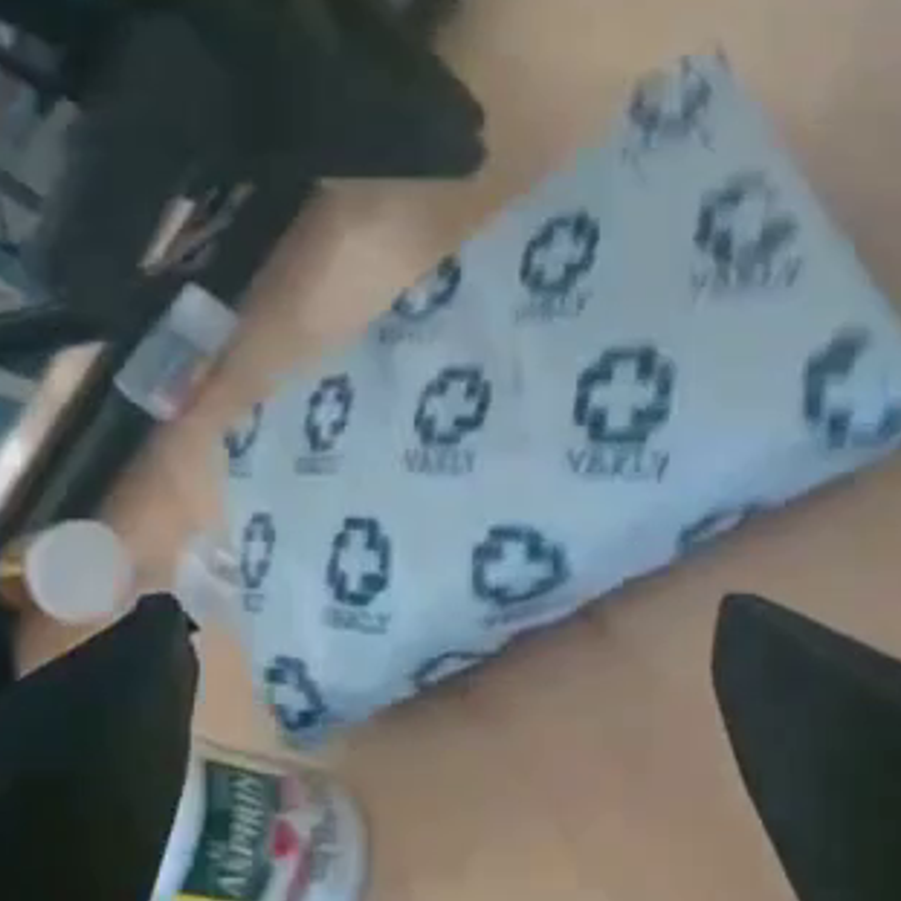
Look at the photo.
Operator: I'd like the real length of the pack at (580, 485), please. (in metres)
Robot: That's around 0.182m.
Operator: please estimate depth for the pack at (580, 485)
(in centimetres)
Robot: Maybe 21.0cm.
